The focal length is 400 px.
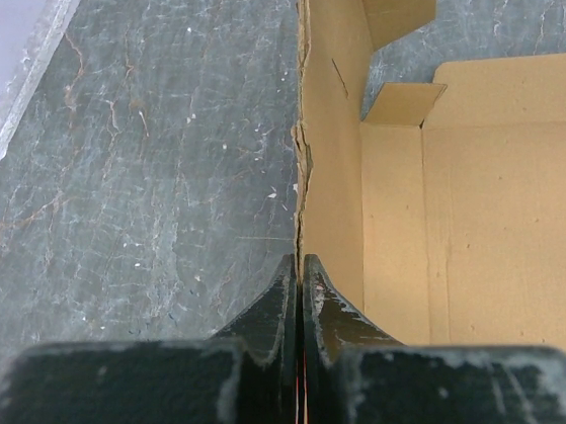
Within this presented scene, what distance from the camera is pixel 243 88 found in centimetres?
42.3

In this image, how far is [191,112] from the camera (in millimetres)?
432

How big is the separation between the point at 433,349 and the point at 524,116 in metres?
0.38

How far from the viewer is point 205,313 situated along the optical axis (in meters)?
0.39

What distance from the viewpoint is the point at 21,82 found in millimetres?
472

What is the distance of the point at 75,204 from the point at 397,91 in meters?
0.36

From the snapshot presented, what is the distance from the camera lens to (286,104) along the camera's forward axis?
40.9 cm

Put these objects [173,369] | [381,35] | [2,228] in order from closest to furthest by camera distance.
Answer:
[173,369]
[381,35]
[2,228]

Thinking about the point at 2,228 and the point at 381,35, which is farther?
the point at 2,228

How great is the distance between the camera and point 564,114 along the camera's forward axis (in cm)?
33.1

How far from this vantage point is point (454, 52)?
14.83 inches

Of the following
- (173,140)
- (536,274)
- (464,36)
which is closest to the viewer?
(536,274)

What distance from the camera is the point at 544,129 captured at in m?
0.33

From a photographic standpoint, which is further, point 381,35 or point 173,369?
point 381,35

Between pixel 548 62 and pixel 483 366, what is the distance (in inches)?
15.88

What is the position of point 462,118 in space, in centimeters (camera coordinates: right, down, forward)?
(16.3, -8.5, 35.0)

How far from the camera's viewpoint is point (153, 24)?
1.524 feet

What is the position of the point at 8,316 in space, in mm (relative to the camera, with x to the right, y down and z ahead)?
(-298, 113, 440)

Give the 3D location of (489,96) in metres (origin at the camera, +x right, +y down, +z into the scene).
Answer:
(0.187, -0.105, 0.346)

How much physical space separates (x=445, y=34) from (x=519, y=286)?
0.25m

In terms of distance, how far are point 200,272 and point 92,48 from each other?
30.6 centimetres

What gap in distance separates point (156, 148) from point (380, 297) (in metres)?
0.28
